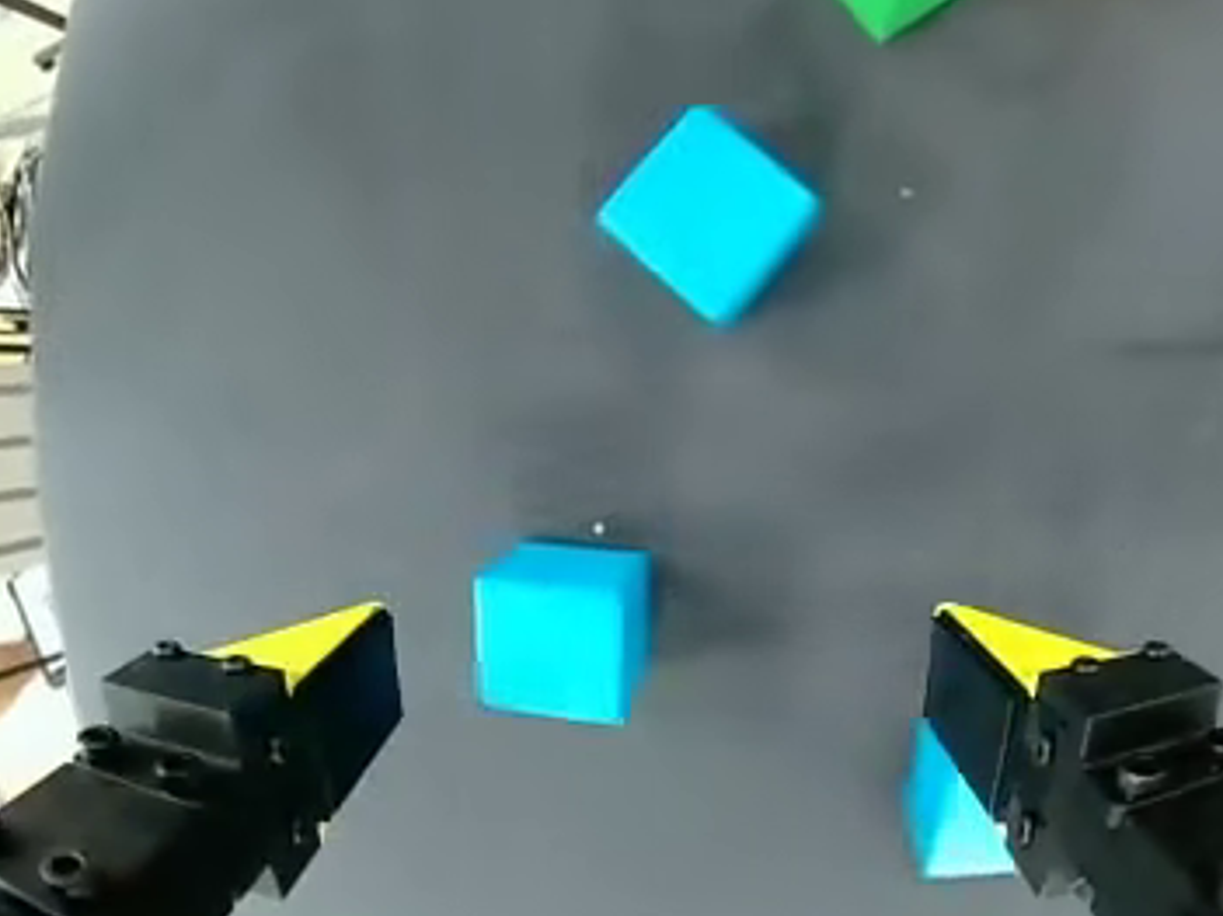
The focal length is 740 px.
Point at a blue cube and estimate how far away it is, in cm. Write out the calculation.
Position in the image: (709, 210)
Endpoints: (648, 158), (776, 270)
Size in pixels = sqrt((776 - 648)**2 + (270 - 158)**2) = 170 px
Actual size ~ 3.1 cm
Depth = focal length * actual size / size in pixels = 740 * 3.1 / 170 = 13.5 cm
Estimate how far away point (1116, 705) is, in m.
0.061
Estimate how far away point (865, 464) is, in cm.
15.6
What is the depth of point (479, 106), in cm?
16.7
